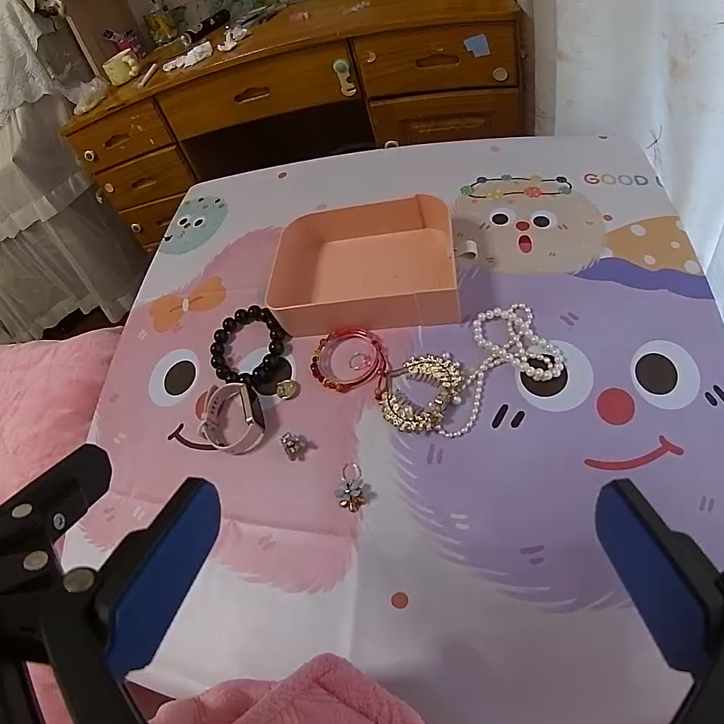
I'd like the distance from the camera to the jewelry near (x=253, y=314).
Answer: 45.7 centimetres
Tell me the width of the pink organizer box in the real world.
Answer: 18.6 centimetres
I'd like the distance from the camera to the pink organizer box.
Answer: 47.1 centimetres
